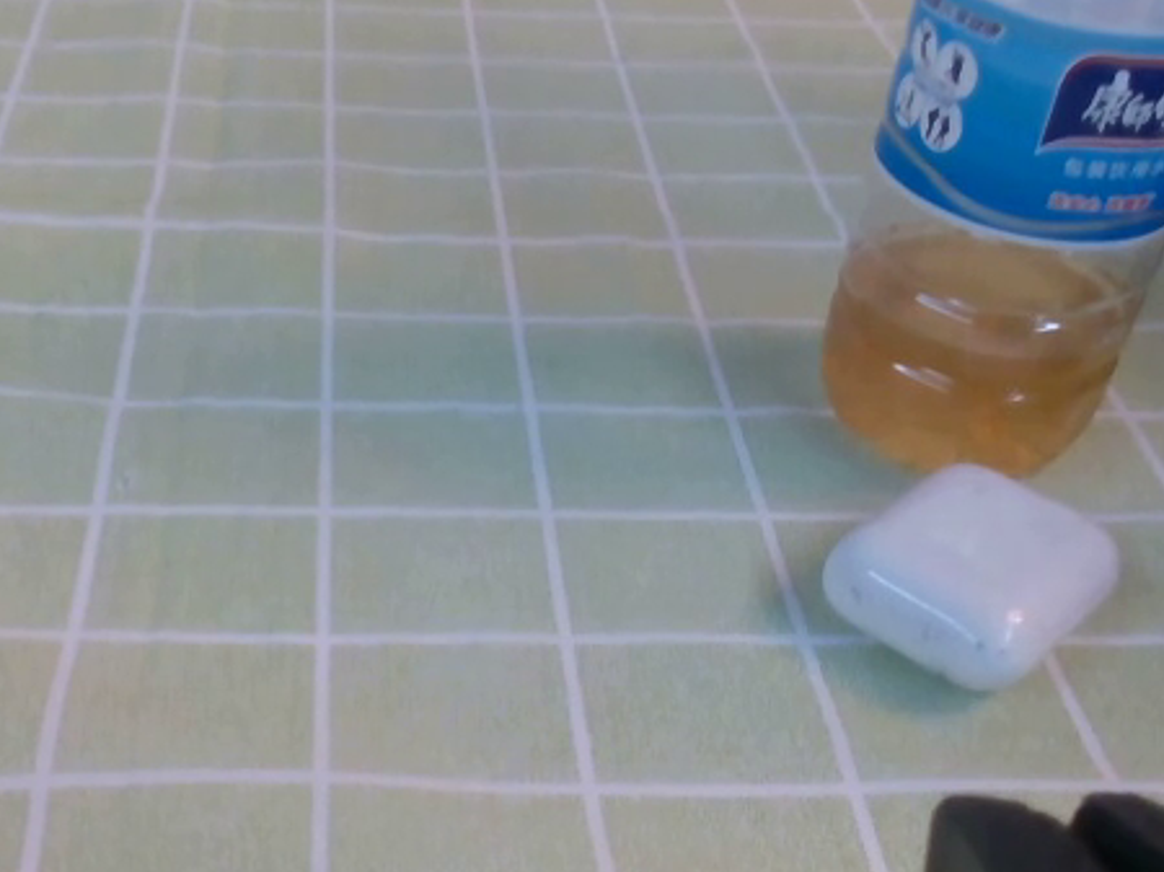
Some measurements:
> Does the earbud case near (968, 575) measure wider than 1.1 inches across?
(A) No
(B) Yes
(B)
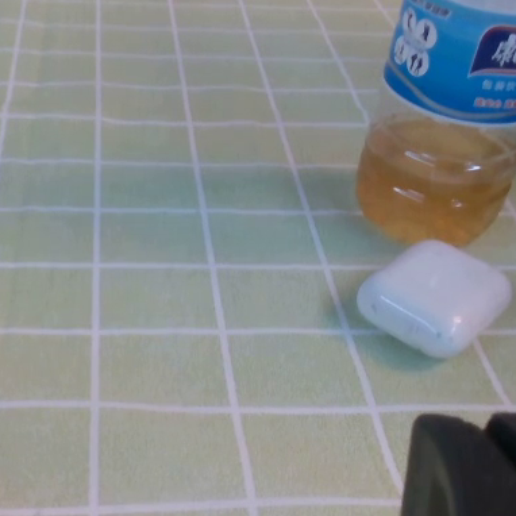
> Does the white case near (435, 296) measure wider than 3 inches across?
(A) No
(B) Yes
(A)
